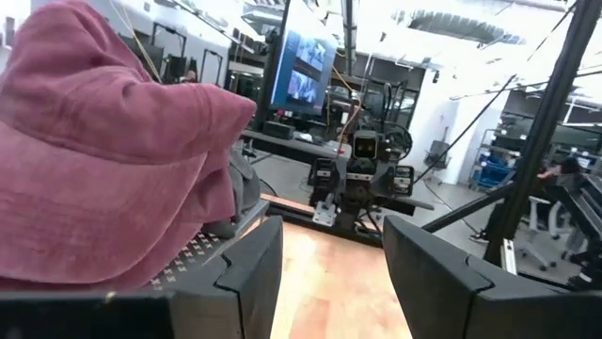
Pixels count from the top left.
- Need depth of the spot at (281,69) from the camera. Reply in plain English.
- Close to 119.0 centimeters.
- In terms of depth, which comes first from the camera: the spot at (288,103) or the spot at (266,315)? Reply in plain English.
- The spot at (266,315) is closer.
- The spot at (288,103) from the spot at (328,169), distance? Reply in plain English.
- roughly 82.3 centimeters
- Quick sanity check: the spot at (328,169) more than 100 centimeters out from the camera? True or false?
- False.
- how far apart the spot at (266,315) and the spot at (323,45)
Reply in plain English.
- That's roughly 159.3 centimeters.
